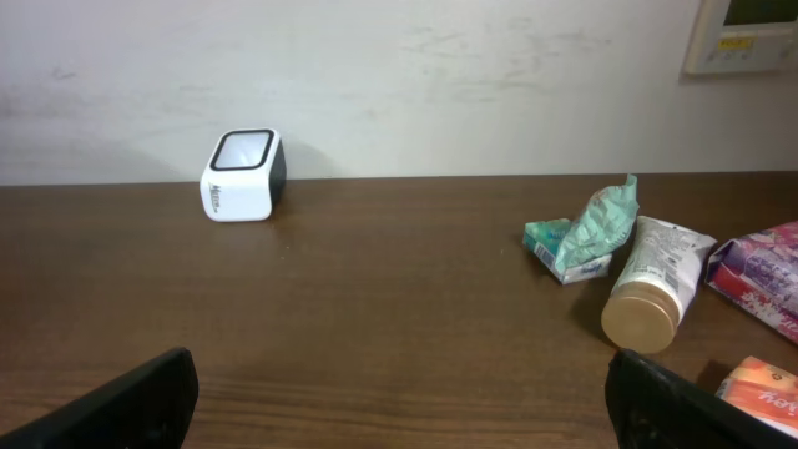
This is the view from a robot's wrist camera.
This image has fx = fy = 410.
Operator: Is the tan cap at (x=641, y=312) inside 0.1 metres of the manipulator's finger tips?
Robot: no
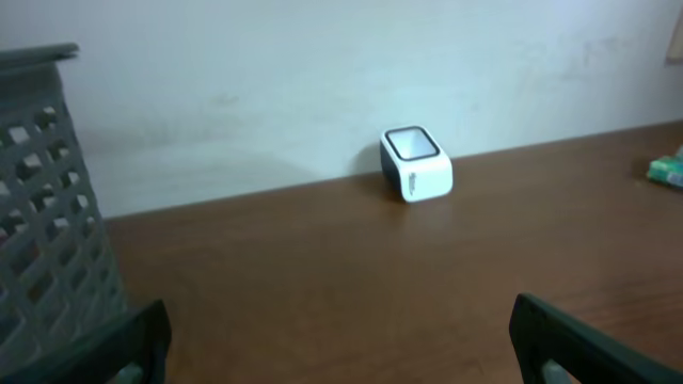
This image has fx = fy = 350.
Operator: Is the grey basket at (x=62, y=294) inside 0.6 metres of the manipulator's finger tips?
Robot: yes
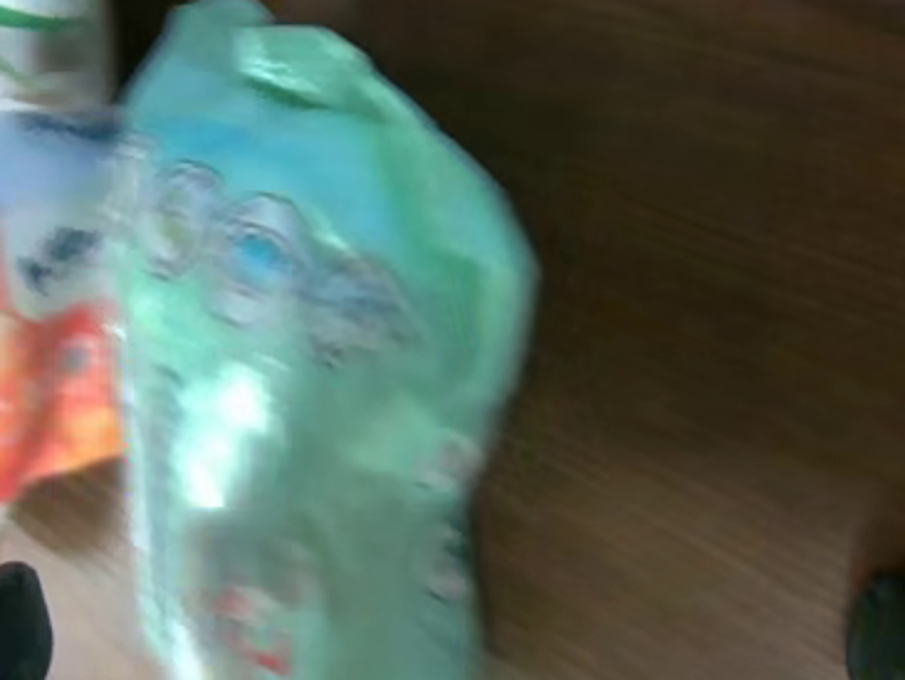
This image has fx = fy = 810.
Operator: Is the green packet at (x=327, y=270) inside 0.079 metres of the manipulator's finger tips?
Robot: yes
